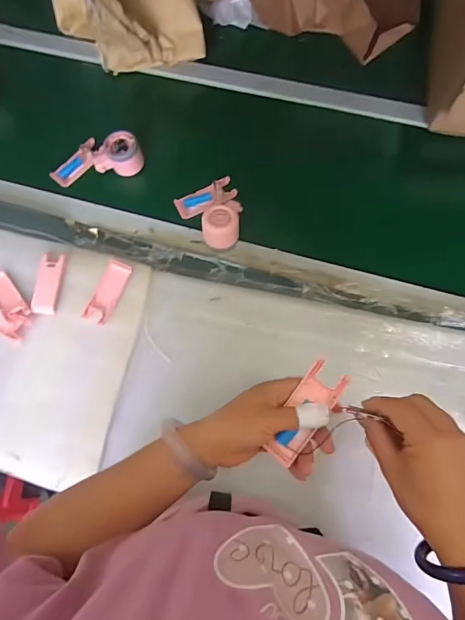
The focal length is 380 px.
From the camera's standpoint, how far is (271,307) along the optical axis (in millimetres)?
606

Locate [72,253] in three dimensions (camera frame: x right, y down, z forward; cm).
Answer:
(-26.6, -9.3, 63.6)

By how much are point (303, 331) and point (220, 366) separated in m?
0.14

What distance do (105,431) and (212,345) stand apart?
7.90 inches

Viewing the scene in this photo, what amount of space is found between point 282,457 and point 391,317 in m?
0.32

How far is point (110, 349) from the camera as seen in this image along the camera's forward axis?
587mm

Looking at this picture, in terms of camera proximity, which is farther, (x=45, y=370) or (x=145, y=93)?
(x=145, y=93)

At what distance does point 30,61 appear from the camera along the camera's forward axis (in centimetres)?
75.7

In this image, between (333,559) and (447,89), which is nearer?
(333,559)

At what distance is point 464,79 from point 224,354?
0.54m

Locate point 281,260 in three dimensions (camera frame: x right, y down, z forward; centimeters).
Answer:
(7.8, -7.9, 61.1)

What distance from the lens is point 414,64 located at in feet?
2.58

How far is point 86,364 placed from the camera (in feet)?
1.90

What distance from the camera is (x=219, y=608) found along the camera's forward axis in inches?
8.58

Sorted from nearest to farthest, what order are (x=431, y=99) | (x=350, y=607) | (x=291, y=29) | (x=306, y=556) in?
(x=350, y=607)
(x=306, y=556)
(x=431, y=99)
(x=291, y=29)

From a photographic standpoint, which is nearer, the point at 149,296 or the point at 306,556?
the point at 306,556

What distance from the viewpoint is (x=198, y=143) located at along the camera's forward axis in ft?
2.87

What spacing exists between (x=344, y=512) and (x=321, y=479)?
4.6 cm

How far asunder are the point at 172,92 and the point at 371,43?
39.6 cm

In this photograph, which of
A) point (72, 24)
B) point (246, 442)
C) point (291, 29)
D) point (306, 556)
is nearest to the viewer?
point (306, 556)

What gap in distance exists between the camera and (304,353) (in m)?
0.59

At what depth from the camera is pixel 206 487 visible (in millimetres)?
472

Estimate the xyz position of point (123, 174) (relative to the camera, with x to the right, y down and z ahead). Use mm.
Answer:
(-196, -243, 685)
